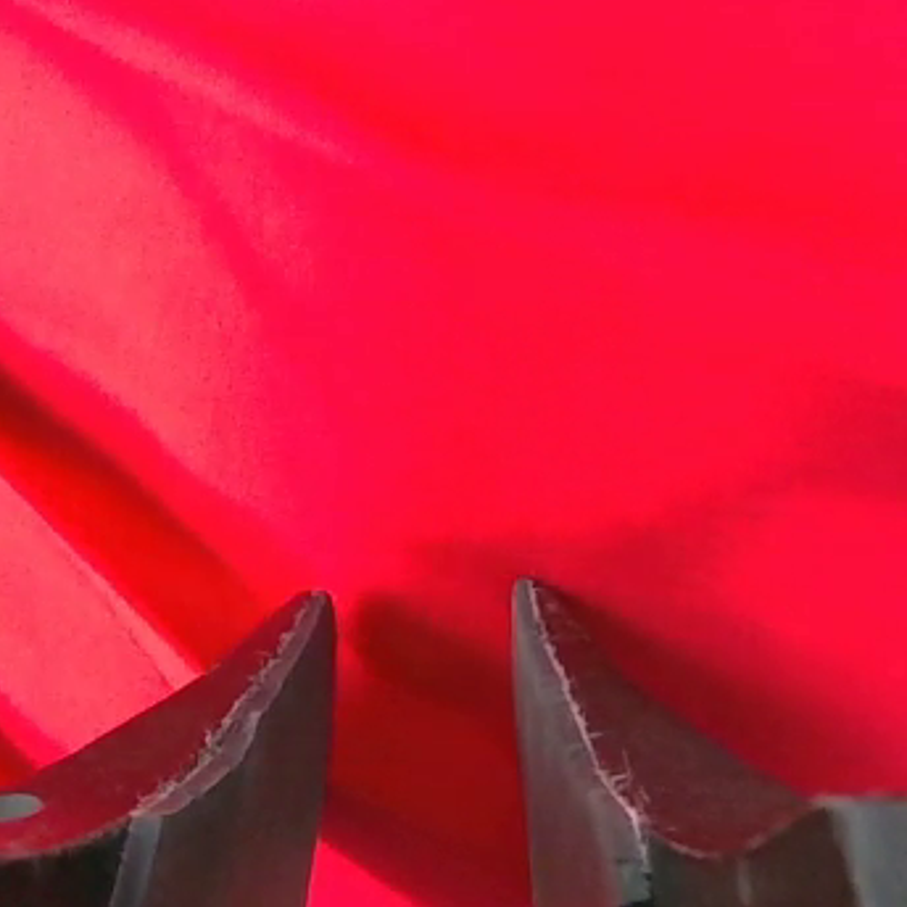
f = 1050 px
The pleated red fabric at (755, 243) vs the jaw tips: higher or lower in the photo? higher
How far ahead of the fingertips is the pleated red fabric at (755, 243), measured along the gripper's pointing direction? 2.5cm
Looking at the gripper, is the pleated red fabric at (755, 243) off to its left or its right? right
